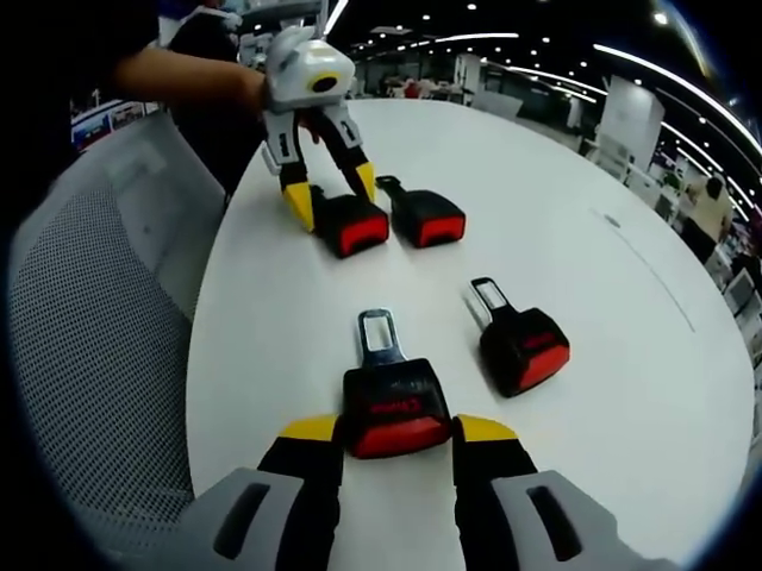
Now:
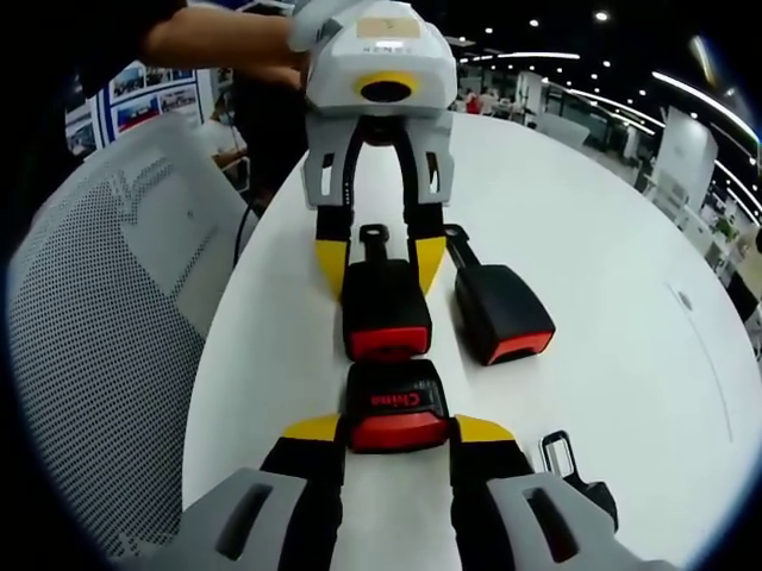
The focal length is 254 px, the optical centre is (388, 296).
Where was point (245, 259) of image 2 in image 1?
[226, 224]
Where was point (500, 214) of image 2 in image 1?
[428, 168]
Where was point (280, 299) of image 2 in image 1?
[261, 237]
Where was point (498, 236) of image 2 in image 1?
[425, 180]
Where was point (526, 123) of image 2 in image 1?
[465, 102]
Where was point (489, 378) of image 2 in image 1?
[425, 258]
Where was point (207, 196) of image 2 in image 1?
[189, 180]
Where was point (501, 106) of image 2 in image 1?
[440, 89]
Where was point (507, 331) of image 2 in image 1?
[427, 217]
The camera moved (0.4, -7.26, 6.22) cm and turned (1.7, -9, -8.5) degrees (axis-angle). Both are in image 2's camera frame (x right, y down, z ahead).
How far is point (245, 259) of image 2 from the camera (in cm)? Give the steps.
Same point in image 1: (226, 224)
Lens distortion: too large to triangulate
Estimated depth ≈ 23.2 cm
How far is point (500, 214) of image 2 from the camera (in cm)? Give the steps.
Same point in image 1: (428, 168)
Lens distortion: too large to triangulate
Estimated depth ≈ 28.9 cm
